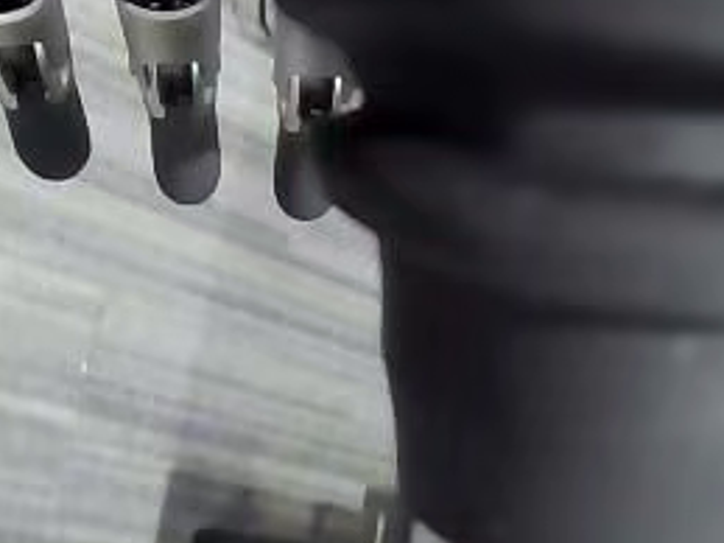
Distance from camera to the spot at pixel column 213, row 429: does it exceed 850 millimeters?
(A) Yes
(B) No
(B) No
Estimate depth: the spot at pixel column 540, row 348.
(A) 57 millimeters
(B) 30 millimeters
(A) 57 millimeters
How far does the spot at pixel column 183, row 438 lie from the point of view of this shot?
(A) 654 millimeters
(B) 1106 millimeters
(A) 654 millimeters
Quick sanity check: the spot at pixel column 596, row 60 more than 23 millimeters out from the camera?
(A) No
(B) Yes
(B) Yes
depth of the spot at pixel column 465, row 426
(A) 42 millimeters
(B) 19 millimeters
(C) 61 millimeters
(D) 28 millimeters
(C) 61 millimeters
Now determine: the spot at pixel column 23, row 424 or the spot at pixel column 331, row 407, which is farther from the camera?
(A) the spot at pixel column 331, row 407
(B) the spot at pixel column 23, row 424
(A) the spot at pixel column 331, row 407
